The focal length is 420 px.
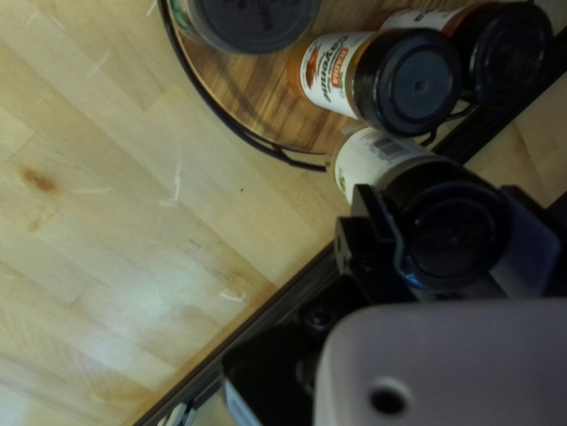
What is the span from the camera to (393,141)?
0.190m

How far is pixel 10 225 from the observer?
269mm

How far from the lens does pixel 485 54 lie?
17.5 cm

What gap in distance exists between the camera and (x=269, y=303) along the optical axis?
361 millimetres

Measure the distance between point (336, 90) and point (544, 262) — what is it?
12.1cm

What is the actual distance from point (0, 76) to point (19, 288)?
0.469 feet

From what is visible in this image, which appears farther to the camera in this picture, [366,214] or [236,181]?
[236,181]

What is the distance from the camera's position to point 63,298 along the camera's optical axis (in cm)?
30.1

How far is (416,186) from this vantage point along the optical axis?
147 millimetres

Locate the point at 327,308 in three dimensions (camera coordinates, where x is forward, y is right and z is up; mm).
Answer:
(109, 11, -25)

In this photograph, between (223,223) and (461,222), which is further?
(223,223)

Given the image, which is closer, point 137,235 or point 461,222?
point 461,222

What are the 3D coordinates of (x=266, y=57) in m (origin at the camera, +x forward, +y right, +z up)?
(0.254, -0.011, 0.096)

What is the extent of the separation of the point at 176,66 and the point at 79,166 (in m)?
0.091

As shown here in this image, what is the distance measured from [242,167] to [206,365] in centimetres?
17.8

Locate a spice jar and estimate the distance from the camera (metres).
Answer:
(375,161), 0.180 metres

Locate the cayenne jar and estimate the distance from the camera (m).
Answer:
[332, 72], 0.208 m

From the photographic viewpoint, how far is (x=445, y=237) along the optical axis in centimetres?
12.4

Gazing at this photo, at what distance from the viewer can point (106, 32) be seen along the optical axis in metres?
0.244
